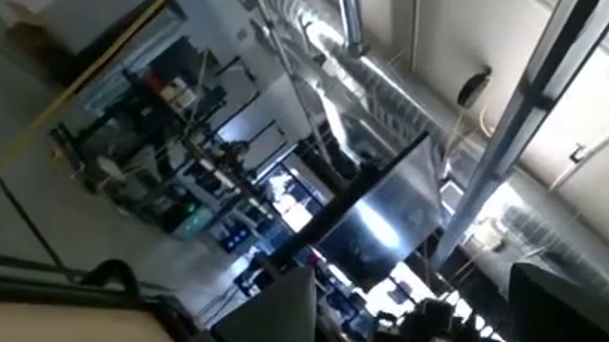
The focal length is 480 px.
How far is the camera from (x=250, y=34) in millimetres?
5460

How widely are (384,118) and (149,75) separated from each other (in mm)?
2357

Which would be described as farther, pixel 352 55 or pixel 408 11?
pixel 352 55

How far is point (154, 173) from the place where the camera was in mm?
5037

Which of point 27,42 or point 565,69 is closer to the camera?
point 565,69

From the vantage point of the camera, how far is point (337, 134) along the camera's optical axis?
538.3 cm

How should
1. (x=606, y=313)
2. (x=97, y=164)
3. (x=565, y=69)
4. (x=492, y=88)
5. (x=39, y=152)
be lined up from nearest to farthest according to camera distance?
1. (x=606, y=313)
2. (x=565, y=69)
3. (x=492, y=88)
4. (x=39, y=152)
5. (x=97, y=164)

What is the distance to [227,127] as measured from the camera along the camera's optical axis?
17.386ft

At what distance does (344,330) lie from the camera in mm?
1303

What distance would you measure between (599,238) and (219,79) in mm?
4033

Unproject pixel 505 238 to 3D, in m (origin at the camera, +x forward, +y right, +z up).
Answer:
(4.681, 2.050, -0.687)

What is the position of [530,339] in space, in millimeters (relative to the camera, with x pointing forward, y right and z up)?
(88, 44, -33)

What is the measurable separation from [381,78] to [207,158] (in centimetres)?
199.2

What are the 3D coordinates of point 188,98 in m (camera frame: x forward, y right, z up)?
(5.039, -1.136, 0.714)

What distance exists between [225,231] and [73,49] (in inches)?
92.17

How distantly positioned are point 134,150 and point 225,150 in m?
0.876

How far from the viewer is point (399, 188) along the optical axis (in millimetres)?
1448

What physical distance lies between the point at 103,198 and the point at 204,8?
7.265 ft

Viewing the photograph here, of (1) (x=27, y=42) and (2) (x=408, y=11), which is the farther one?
(1) (x=27, y=42)

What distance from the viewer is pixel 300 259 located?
131.9 centimetres

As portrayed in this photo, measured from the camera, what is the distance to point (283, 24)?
209.25 inches

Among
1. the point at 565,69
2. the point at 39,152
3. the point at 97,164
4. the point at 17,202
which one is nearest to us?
the point at 565,69

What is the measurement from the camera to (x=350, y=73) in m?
4.884
